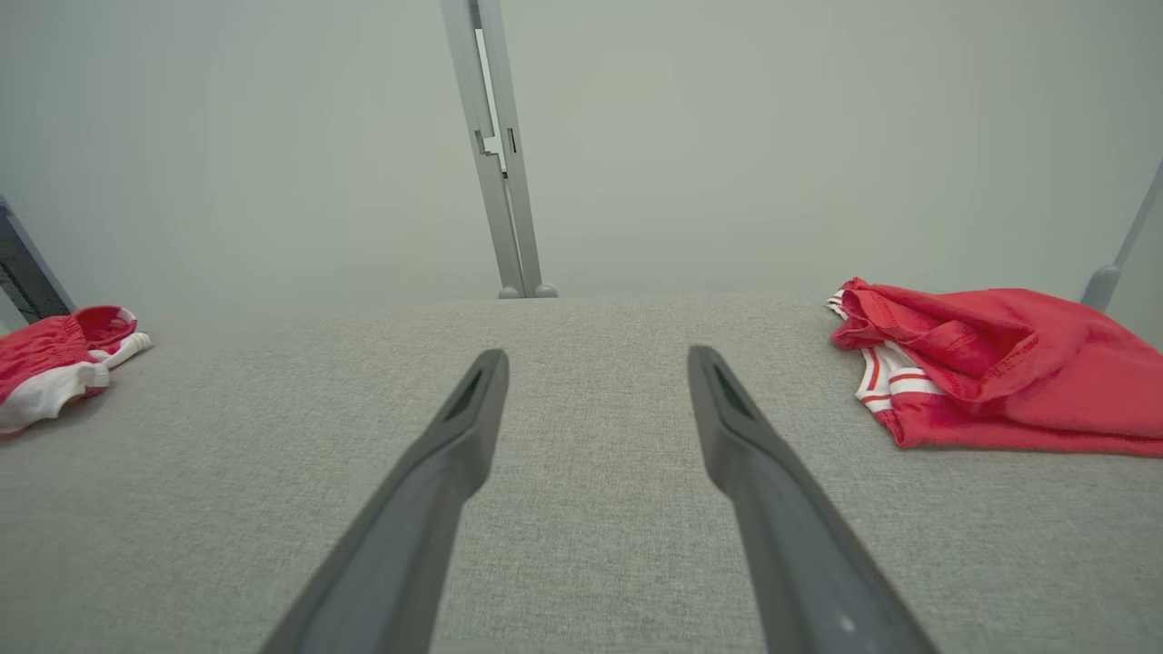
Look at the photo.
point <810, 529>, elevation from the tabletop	13.6 centimetres
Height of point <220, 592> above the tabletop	0.0 centimetres
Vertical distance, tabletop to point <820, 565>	13.7 centimetres
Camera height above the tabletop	19.7 centimetres
